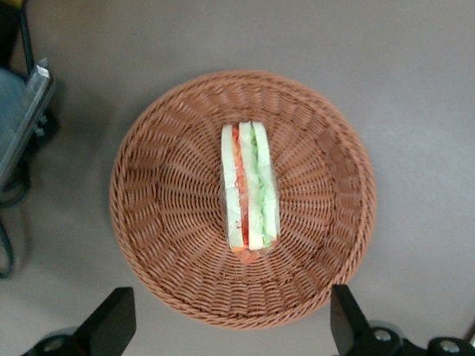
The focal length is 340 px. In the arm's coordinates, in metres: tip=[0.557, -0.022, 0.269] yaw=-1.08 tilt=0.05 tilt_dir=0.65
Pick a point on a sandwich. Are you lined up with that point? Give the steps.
Sandwich: pixel (248, 189)
Spot straight below the gripper: (266, 218)
Offset right in the image ~ -0.019 m
Offset up in the image ~ 0.025 m
Image right, in the arm's axes = (cos(yaw), sin(yaw)) = (cos(-1.08), sin(-1.08)) = (0.471, -0.882)
Image up, in the arm's axes = (-sin(yaw), cos(yaw)) = (0.882, 0.471)
Move = offset right * image right + offset up * image up = -0.019 * (0.471, -0.882) + 0.025 * (0.882, 0.471) = (0.013, 0.029) m
Target = tip + move = (0.557, -0.022) + (0.013, 0.029) = (0.570, 0.007) m
Length of the move = sqrt(0.013**2 + 0.029**2) = 0.032 m
Lined up (within 0.02 m)? 0.032 >= 0.02, so no
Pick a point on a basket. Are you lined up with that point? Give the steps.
Basket: pixel (165, 203)
Spot straight below the gripper: (266, 218)
Offset right in the image ~ -0.128 m
Offset up in the image ~ -0.004 m
Image right, in the arm's axes = (cos(yaw), sin(yaw)) = (cos(-1.08), sin(-1.08)) = (0.471, -0.882)
Image up, in the arm's axes = (-sin(yaw), cos(yaw)) = (0.882, 0.471)
Move = offset right * image right + offset up * image up = -0.128 * (0.471, -0.882) + (-0.004) * (0.882, 0.471) = (-0.064, 0.111) m
Target = tip + move = (0.557, -0.022) + (-0.064, 0.111) = (0.493, 0.089) m
Length of the move = sqrt((-0.064)**2 + 0.111**2) = 0.128 m
Lined up (within 0.02 m)? 0.128 >= 0.02, so no
